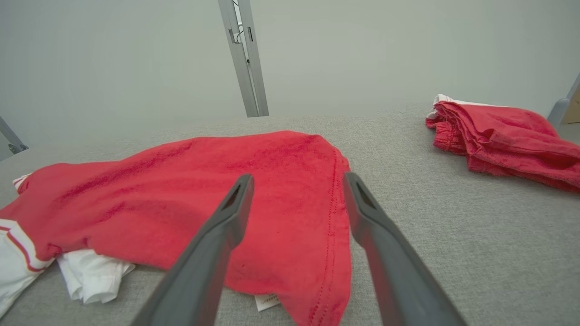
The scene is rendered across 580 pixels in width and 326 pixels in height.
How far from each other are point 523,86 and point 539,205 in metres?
0.717

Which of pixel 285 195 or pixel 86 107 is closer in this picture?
pixel 285 195

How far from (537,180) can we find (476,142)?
0.076 m

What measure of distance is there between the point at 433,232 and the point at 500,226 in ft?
0.198

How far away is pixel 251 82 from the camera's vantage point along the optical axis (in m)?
0.694

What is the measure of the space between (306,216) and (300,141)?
0.083 metres

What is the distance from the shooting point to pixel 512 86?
0.655 meters

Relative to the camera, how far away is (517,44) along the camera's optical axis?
0.587 metres

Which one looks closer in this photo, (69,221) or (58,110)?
(69,221)

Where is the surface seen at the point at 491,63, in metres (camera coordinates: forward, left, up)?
(0.622, -0.585, 0.286)

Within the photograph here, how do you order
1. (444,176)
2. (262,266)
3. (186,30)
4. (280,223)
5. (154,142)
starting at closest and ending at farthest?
1. (262,266)
2. (280,223)
3. (444,176)
4. (154,142)
5. (186,30)

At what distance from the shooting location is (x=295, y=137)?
0.241m

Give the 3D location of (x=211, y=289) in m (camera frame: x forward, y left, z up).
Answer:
(0.063, 0.022, -0.036)

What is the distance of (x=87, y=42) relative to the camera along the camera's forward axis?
642 mm

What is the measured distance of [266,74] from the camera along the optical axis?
67.9 centimetres

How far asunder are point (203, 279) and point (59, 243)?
220 millimetres

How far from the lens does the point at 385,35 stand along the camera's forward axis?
599mm

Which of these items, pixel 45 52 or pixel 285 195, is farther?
pixel 45 52

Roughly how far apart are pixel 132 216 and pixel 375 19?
68.1cm

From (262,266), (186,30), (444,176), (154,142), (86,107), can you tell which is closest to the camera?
(262,266)

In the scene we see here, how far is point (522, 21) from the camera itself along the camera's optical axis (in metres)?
0.555

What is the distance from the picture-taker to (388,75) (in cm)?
65.9

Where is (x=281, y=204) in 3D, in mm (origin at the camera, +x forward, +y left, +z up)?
(197, 7, -38)
